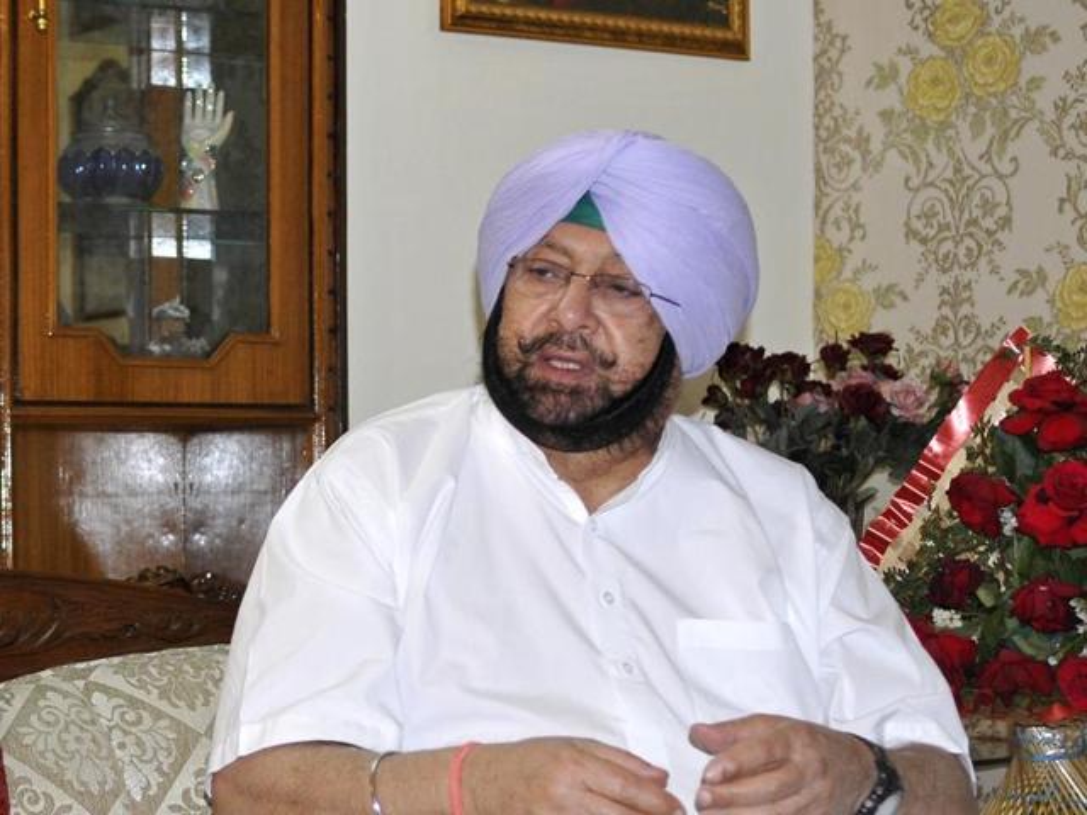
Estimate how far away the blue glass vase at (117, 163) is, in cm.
308.6
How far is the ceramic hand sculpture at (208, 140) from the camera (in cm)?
318.0
